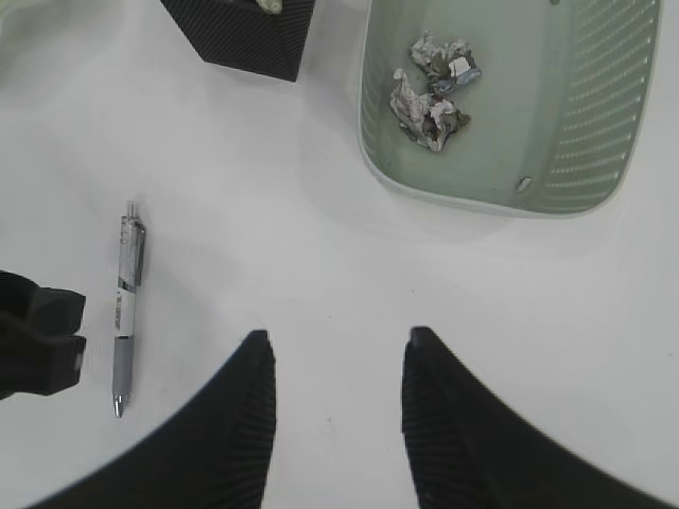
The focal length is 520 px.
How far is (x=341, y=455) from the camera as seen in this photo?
1.193ft

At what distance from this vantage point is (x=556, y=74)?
0.373 meters

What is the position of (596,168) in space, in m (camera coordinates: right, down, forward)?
(0.150, -0.039, 0.309)

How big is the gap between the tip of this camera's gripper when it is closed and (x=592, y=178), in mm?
247

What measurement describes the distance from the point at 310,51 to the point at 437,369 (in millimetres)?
334

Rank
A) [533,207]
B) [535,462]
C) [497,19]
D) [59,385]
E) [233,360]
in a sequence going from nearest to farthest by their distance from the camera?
[535,462]
[233,360]
[59,385]
[533,207]
[497,19]

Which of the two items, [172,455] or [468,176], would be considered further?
[468,176]

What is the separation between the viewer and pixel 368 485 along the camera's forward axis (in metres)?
0.362

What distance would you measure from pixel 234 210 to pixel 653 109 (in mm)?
308

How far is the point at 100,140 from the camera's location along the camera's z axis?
1.265ft

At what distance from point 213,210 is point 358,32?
169 millimetres

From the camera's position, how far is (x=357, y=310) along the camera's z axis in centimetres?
37.1

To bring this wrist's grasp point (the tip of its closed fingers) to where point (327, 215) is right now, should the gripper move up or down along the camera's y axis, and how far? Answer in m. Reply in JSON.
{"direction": "up", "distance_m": 0.039}

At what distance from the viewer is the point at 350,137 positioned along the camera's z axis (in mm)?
380

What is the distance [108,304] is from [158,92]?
159 mm

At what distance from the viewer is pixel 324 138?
0.381m

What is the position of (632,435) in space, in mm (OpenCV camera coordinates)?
(199, 138, 359)

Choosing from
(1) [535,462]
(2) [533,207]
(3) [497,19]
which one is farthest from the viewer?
(3) [497,19]

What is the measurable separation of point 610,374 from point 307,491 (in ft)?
0.736

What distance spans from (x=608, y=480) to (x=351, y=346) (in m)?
0.309

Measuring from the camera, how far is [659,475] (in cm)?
35.7

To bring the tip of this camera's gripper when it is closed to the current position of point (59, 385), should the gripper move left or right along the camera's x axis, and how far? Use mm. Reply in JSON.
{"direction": "left", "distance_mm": 126}

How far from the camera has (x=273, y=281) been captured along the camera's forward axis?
0.374 meters

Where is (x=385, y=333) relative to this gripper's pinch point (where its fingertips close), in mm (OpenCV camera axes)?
(32, 45, 248)

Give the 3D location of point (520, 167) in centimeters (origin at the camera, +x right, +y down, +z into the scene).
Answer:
(12.8, -4.8, 37.3)

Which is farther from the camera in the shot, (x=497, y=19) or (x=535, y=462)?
(x=497, y=19)
